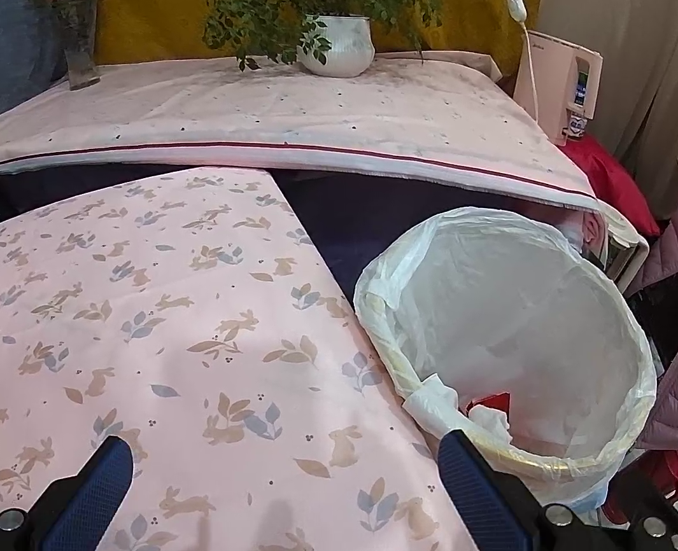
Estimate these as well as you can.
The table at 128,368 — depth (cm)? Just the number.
22.6
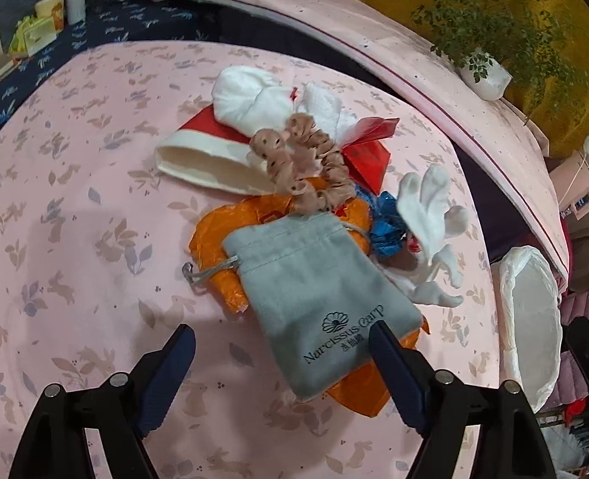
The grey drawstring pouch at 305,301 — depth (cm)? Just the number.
13.3
